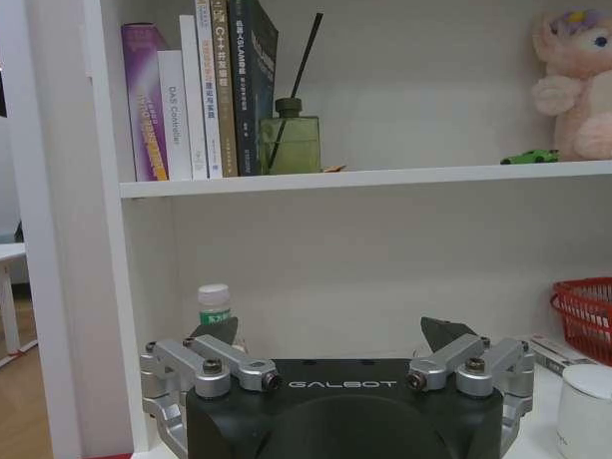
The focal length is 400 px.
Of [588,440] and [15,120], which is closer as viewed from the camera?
[588,440]

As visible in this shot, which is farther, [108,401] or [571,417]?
[108,401]

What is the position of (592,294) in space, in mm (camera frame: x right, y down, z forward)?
(581, 133, 784)

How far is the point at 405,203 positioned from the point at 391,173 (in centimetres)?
26.7

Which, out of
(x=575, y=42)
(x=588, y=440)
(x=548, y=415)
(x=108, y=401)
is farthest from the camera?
(x=108, y=401)

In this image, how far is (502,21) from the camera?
2.386 ft

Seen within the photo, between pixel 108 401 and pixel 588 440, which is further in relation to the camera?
pixel 108 401

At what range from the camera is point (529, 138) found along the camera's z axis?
754 mm

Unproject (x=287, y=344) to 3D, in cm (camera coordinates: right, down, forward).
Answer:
(-3.7, 22.3, 75.8)

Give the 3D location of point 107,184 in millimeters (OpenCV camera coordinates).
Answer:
(-232, -53, 460)

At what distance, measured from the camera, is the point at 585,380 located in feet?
1.439

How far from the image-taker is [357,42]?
71.1 cm

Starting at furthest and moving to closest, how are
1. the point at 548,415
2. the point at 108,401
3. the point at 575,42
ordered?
1. the point at 108,401
2. the point at 575,42
3. the point at 548,415

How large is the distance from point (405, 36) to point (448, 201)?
314 mm

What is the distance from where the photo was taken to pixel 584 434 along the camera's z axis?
0.420 m

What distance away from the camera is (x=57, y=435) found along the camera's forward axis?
724 millimetres

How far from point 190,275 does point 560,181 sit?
2.429 ft

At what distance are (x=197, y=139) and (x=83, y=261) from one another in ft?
1.233

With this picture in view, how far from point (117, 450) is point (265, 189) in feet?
2.100

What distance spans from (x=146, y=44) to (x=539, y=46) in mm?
656

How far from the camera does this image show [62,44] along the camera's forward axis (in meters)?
0.680

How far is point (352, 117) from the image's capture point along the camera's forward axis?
0.725m

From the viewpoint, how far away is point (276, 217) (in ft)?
2.402
